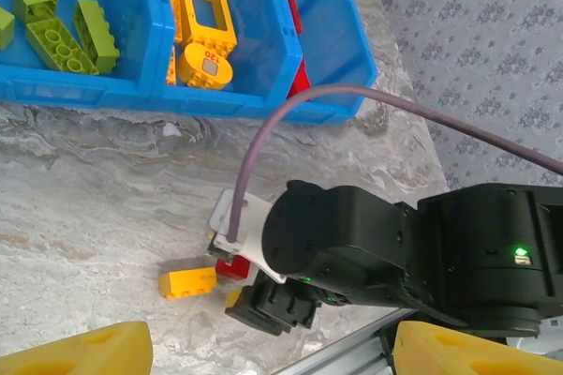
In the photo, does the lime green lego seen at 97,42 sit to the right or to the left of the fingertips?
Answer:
left
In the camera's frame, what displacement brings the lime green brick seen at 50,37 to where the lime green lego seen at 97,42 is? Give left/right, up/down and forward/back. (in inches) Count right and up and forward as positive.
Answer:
(1.7, -0.1, 0.3)
